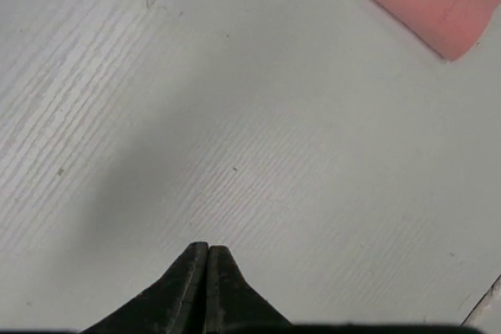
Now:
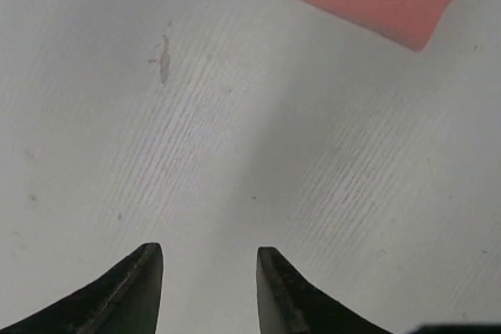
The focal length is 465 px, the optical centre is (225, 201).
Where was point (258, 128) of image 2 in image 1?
[253, 86]
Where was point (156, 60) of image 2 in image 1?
out of view
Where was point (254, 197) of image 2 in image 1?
[234, 167]
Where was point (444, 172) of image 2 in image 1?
[430, 167]
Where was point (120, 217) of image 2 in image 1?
[62, 171]
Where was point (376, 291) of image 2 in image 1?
[346, 289]
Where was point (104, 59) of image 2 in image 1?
out of view
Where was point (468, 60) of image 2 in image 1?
[469, 56]
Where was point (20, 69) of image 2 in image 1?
out of view
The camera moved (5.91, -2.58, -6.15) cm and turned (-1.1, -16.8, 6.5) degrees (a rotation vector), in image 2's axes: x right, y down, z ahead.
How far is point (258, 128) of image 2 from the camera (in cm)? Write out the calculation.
Match in image 1: (253, 86)
Lens distortion: small
Without the rotation = (253, 86) rotated by (1.1, 16.8, -6.5) degrees = (382, 59)
Parallax in x = 382 − 258 = 124 px
Pixels from centre = 382 − 225 = 157 px
Depth = (focal length × move right − pixels from centre × move ahead) / parallax = (465 × 5.91 − 157 × (-6.15)) / 124 = (2748.15 − (-965.55)) / 124 = 3713.7 / 124 = 29.9 cm
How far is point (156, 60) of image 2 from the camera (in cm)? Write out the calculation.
Match in image 1: out of view, so can't triangulate
Depth ≈ 29.5 cm
